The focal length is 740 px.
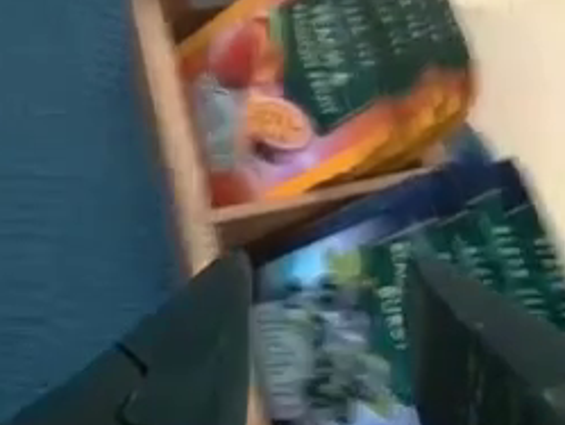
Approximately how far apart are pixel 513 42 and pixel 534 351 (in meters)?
0.239

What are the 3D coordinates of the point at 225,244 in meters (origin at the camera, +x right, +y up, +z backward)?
(-0.016, -0.009, -0.207)

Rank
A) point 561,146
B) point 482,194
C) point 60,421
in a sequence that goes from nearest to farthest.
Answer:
point 60,421, point 482,194, point 561,146

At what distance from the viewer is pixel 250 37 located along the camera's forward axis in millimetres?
213

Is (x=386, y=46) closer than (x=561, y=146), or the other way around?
(x=386, y=46)

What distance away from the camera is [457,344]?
0.085 metres

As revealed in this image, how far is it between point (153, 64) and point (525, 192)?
4.30 inches

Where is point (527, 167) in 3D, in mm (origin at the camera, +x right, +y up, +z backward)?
(90, 17, -273)

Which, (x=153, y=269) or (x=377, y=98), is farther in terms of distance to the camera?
(x=153, y=269)

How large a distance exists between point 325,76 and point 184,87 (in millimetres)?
45

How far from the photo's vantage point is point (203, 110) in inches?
8.53

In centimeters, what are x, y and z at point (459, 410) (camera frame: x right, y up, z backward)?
(2.0, -2.2, -8.6)

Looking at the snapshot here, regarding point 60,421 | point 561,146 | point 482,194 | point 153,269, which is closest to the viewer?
point 60,421

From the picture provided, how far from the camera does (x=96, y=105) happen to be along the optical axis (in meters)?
0.252

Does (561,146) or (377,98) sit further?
(561,146)

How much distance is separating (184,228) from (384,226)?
57 millimetres

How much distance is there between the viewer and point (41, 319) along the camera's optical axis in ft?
0.743

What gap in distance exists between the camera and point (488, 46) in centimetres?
28.8

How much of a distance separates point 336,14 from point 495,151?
0.100 meters

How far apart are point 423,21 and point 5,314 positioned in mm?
150

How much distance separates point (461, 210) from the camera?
18.4 centimetres

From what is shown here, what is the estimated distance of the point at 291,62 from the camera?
8.13 inches

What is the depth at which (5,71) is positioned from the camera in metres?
0.250
